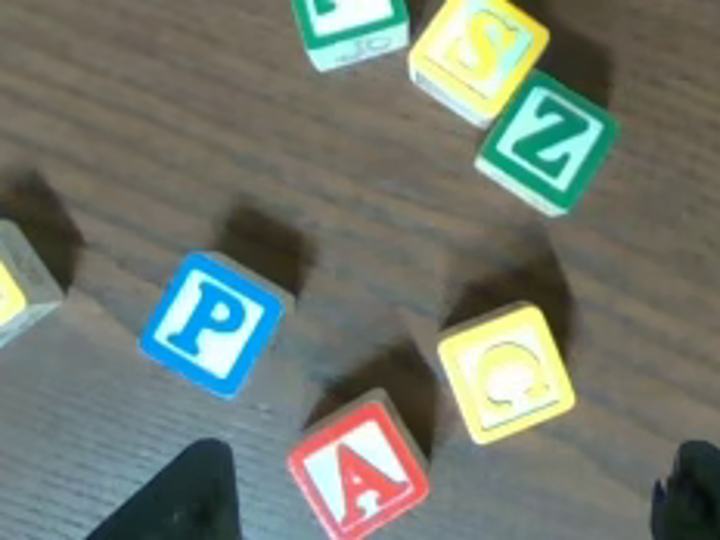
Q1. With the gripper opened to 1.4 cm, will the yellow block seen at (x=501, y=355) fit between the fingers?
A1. No.

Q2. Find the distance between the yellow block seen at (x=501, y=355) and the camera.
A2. 27.2 cm.

